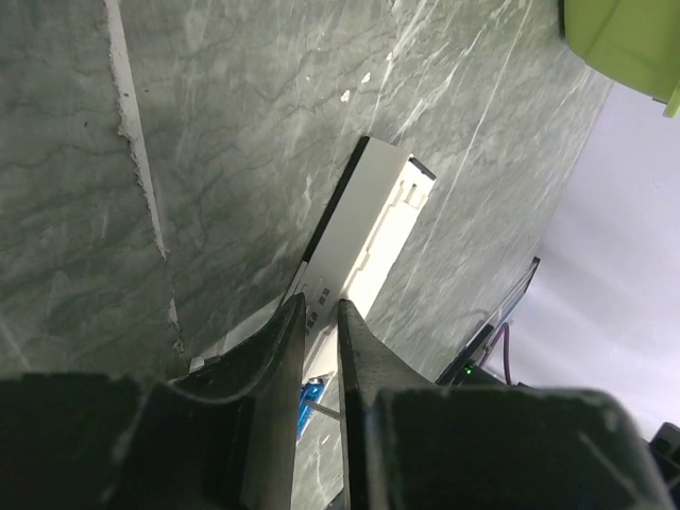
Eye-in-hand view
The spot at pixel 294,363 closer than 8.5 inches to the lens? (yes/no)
Yes.
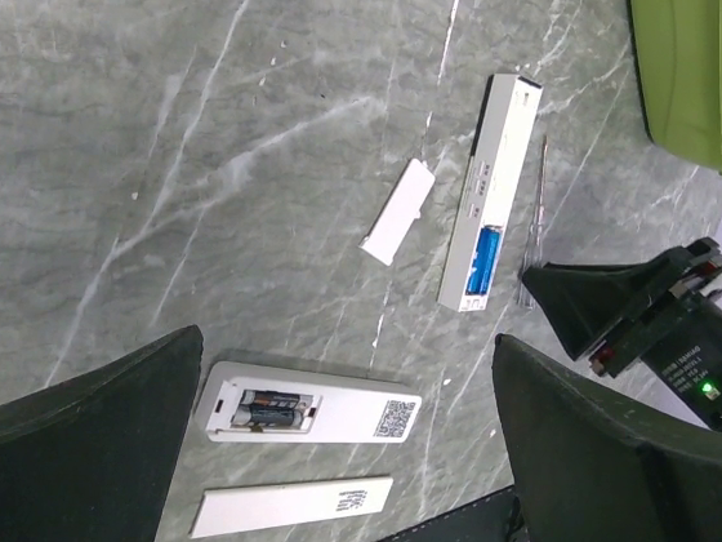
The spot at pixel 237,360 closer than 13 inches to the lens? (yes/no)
Yes.
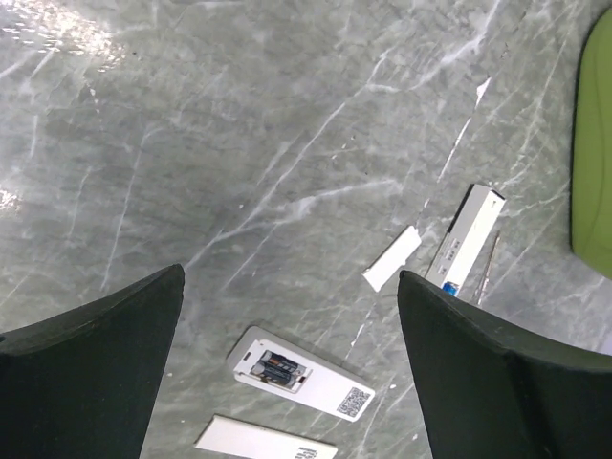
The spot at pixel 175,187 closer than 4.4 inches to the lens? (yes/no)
No.
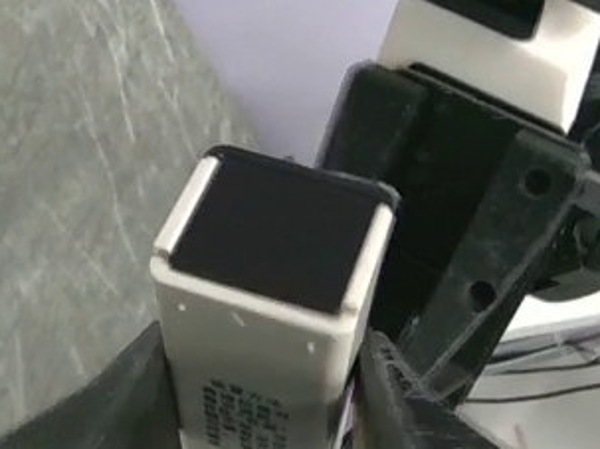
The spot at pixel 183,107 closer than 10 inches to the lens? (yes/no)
No.
